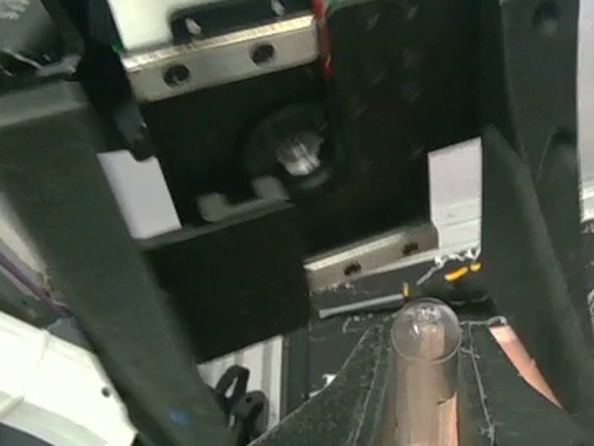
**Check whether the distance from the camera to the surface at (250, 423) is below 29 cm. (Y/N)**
N

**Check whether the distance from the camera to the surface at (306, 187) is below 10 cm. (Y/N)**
N

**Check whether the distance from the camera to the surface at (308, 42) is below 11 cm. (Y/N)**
N

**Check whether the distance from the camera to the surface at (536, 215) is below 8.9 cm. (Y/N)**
N

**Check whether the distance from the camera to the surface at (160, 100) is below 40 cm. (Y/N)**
Y

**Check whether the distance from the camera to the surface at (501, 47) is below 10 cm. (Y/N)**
N

